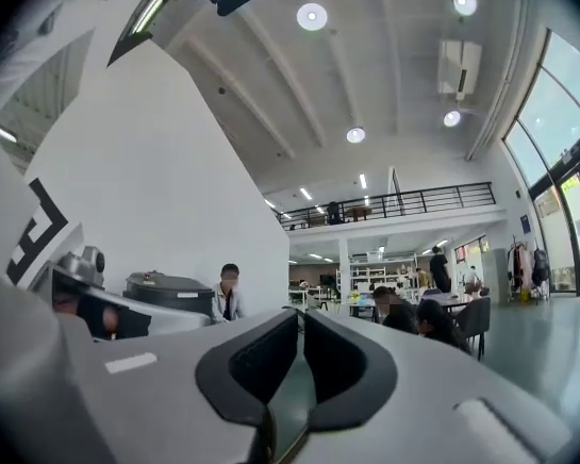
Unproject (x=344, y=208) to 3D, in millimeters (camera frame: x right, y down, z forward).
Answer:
(1714, -765, 4855)

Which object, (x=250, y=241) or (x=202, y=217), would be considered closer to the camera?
(x=202, y=217)

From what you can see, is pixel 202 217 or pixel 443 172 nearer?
pixel 202 217

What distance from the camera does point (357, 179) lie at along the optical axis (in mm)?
5789

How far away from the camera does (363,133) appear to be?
338.0 cm

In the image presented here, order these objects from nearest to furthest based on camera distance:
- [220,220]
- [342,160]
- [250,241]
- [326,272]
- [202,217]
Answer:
[202,217]
[220,220]
[250,241]
[342,160]
[326,272]

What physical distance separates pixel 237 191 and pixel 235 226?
509mm

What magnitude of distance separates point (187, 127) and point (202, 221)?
3.581 ft

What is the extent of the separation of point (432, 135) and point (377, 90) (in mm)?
2572

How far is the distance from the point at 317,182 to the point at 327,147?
4.508 ft

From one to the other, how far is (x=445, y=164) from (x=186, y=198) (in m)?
6.52

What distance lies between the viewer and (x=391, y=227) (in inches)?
147.62

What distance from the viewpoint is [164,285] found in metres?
0.70

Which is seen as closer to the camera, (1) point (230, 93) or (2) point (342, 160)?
(1) point (230, 93)

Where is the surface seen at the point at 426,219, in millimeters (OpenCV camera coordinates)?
(3512, -320, 3311)

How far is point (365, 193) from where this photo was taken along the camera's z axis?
659.9 cm

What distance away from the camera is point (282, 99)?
3792 mm

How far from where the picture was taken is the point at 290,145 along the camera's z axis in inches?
212.44

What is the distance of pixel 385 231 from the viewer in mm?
3798

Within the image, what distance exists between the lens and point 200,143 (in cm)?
162.9

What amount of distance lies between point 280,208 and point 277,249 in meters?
5.47

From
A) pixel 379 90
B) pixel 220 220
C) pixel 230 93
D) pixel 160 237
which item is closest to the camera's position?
pixel 160 237

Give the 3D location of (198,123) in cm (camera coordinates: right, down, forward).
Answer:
(-112.0, -128.6, 158.7)
